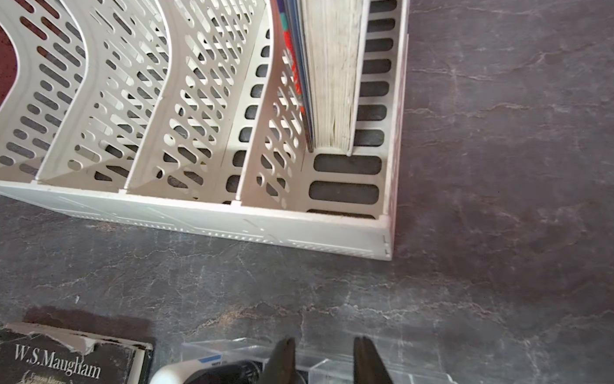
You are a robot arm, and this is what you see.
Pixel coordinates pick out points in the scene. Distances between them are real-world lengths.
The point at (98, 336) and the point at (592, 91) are 42.9cm apart.
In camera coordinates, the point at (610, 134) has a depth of 20.0cm.
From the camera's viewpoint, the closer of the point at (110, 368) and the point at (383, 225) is the point at (383, 225).
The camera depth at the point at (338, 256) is 22.6cm.
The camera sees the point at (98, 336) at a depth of 25.0cm.
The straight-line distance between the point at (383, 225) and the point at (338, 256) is 9.7cm.
